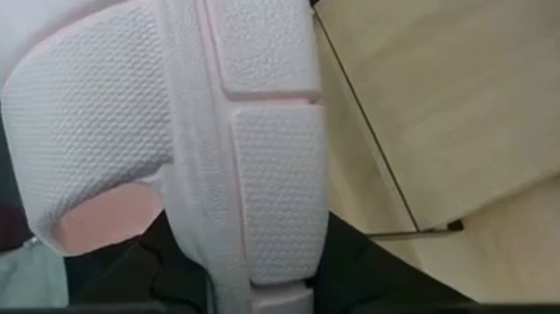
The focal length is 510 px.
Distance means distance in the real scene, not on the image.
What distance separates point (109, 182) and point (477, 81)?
0.997ft

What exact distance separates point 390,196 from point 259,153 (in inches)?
13.47

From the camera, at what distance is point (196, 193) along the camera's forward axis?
7.5cm

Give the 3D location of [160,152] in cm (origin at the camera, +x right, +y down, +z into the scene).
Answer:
(-1.8, -0.1, 7.7)

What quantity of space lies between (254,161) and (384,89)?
0.34 m

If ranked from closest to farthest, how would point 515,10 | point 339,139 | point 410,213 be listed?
point 515,10, point 410,213, point 339,139

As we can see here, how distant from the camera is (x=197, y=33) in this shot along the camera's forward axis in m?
0.08

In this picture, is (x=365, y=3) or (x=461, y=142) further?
(x=365, y=3)

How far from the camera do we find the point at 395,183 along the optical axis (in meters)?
0.40

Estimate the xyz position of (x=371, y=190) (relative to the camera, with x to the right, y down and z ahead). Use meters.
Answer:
(0.070, 0.025, 0.426)

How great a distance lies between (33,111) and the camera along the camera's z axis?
8.1 centimetres

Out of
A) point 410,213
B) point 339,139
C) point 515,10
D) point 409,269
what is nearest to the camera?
point 409,269

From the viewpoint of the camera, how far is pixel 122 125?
77 millimetres

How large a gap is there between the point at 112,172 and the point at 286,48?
0.110ft

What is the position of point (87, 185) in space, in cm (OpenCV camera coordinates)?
(-3.1, 0.5, 7.9)

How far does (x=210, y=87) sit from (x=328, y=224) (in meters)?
0.03

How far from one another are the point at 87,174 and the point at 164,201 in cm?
1.3

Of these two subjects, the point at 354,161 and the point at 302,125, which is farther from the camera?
the point at 354,161

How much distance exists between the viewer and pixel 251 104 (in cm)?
7.8

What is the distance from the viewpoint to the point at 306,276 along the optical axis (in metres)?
0.07

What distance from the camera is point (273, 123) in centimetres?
7.8

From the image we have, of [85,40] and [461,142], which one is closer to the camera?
[85,40]

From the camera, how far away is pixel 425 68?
1.215ft
